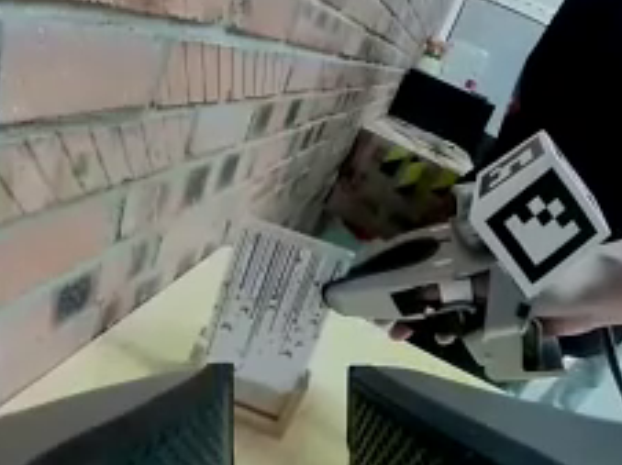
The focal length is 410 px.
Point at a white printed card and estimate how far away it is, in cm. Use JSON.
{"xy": [273, 298], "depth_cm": 32.0}
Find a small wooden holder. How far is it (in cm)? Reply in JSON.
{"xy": [271, 392], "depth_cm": 33.1}
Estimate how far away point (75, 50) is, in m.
0.197
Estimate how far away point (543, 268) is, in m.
0.219
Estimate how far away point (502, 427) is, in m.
0.064
